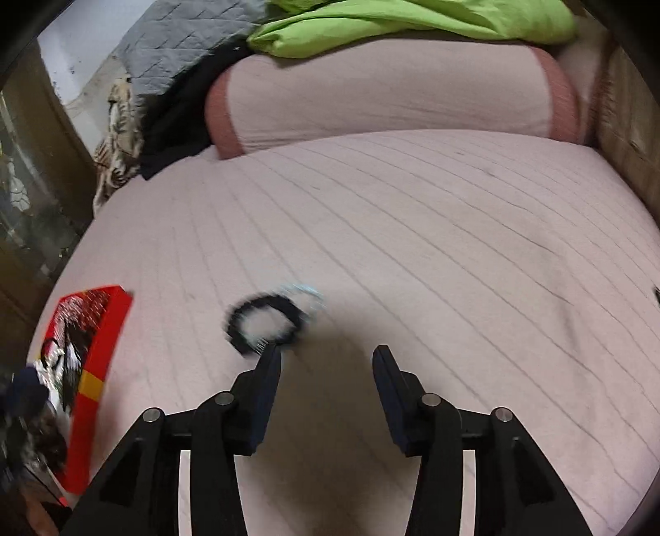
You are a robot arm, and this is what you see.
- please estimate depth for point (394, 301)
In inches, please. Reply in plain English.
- By my estimate, point (394, 301) is 6.8 inches from the camera.
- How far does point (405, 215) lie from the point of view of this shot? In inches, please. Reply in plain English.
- In this image, the depth of point (405, 215) is roughly 8.6 inches.
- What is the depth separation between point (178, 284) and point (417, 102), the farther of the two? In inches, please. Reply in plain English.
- The distance from the camera to point (417, 102) exceeds that to point (178, 284) by 3.3 inches.
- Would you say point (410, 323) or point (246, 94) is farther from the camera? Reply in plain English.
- Between point (410, 323) and point (246, 94), the object deeper in the scene is point (246, 94).
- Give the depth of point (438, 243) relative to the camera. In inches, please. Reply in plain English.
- The range from the camera to point (438, 243) is 7.5 inches.
